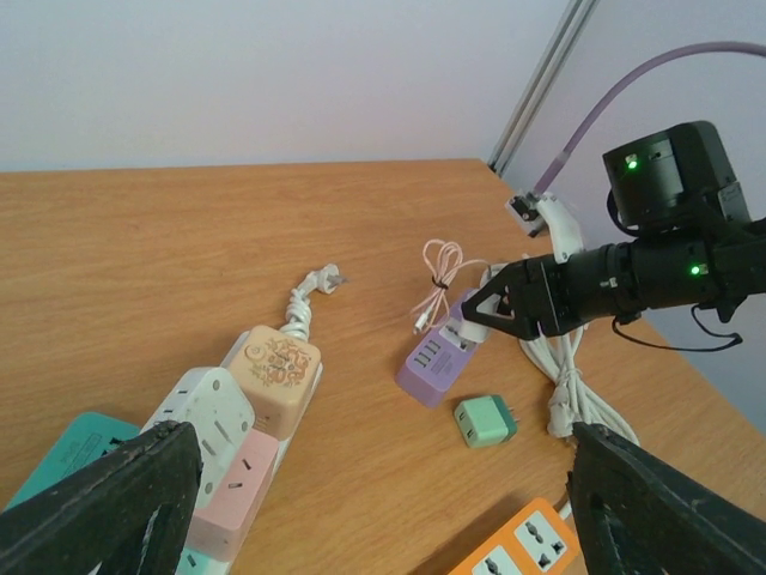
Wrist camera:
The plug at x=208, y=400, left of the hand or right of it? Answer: left
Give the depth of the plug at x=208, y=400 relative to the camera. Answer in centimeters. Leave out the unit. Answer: 25.0
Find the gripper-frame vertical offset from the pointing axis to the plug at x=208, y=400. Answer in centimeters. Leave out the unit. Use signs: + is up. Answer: -9.3
